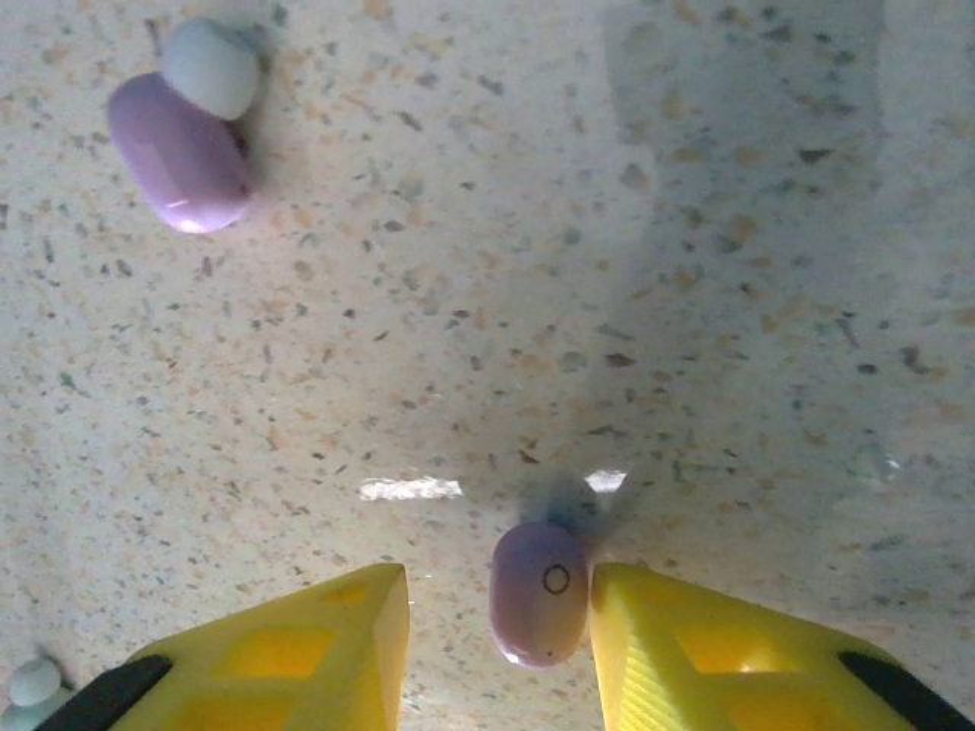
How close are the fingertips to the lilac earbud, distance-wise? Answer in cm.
0.7 cm

